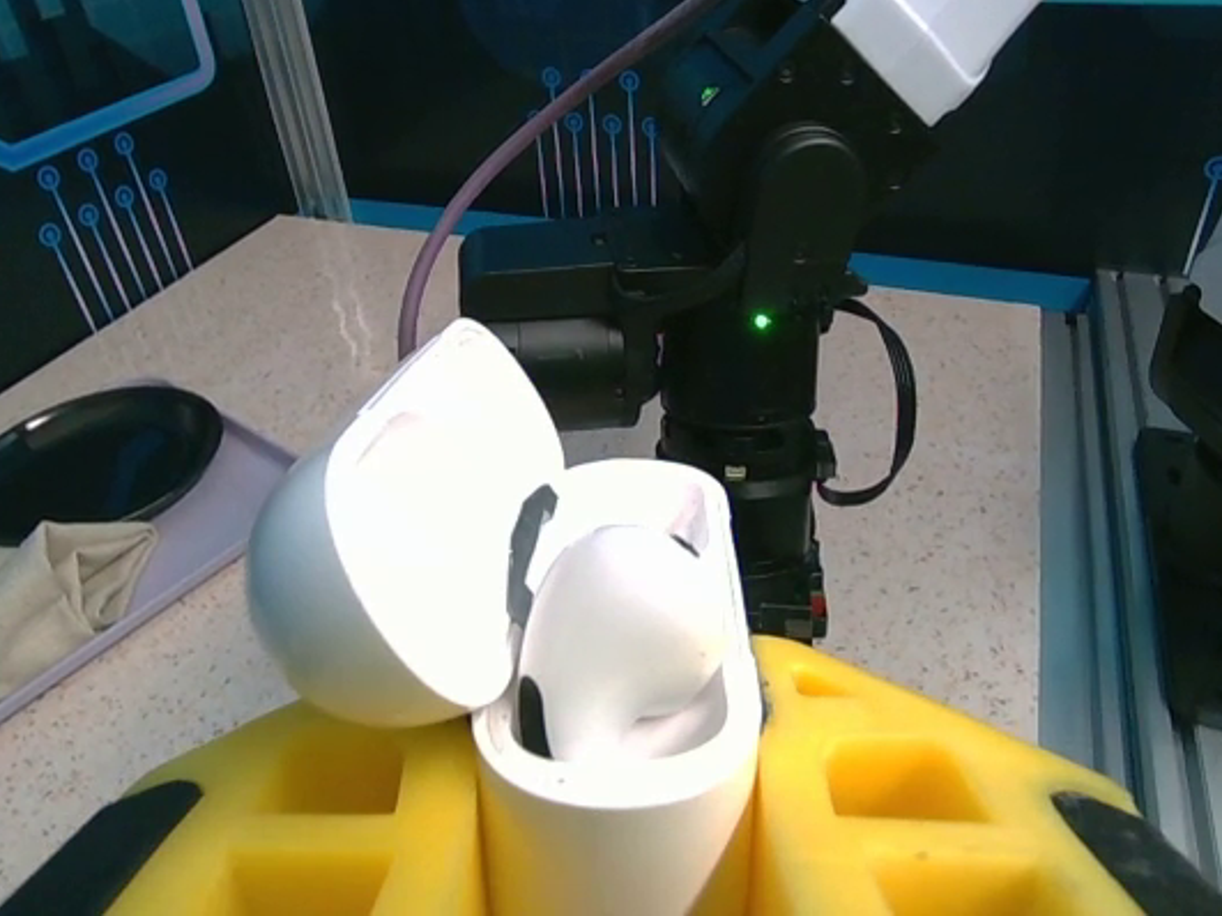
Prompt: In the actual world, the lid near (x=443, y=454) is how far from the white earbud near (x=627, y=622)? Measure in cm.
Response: 2.3 cm

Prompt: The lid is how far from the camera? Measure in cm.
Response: 7.7 cm

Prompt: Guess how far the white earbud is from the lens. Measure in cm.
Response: 6.3 cm

